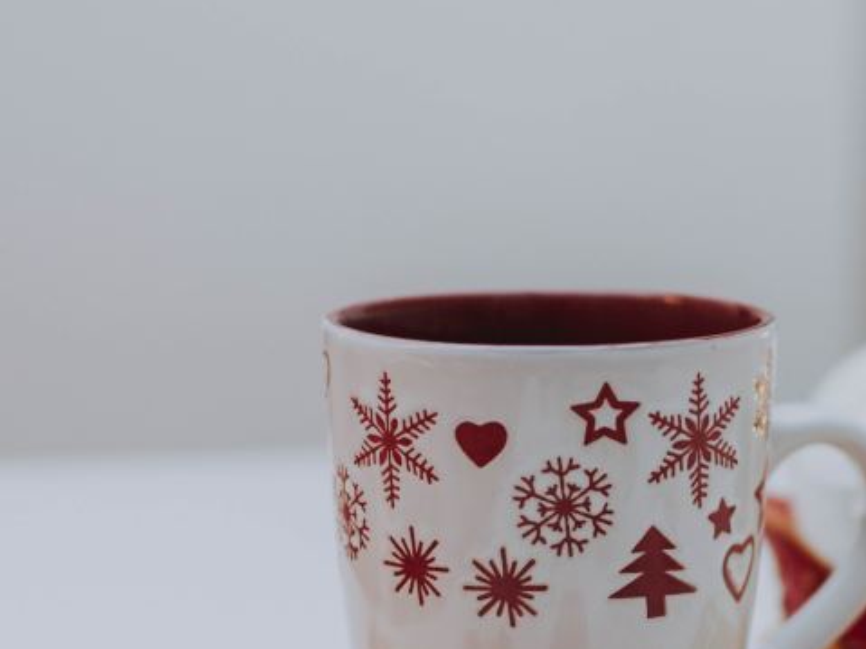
The white ceramic mug at (564, 570) and the mug handle at (845, 577) are 3.1 inches apart.
The estimated depth of the mug handle at (845, 577) from the camera is 23.2 inches.
The distance from the camera to the spot at (680, 378) is 21.0 inches.
The distance from the camera to the mug rim at (543, 317) comes out to 23.6 inches.
The distance separating the spot at (516, 563) and the mug rim at (543, 317) is roughly 3.3 inches.
